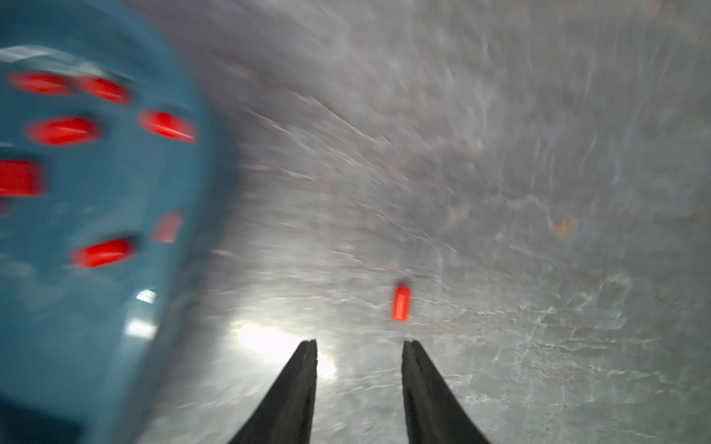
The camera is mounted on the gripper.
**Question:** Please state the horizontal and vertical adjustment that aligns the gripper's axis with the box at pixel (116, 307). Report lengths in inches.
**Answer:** It's 6 inches left and 1 inch down.

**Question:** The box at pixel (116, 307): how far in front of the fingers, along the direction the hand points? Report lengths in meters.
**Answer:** Around 0.05 meters to go.

